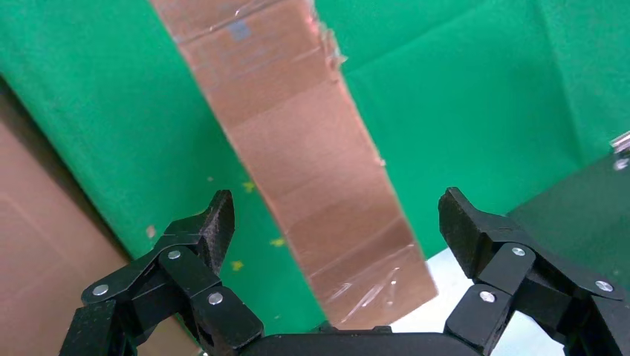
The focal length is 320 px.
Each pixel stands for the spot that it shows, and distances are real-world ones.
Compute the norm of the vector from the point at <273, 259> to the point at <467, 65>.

0.332 meters.

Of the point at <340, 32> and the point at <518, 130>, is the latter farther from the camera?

Yes.

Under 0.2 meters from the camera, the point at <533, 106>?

No.

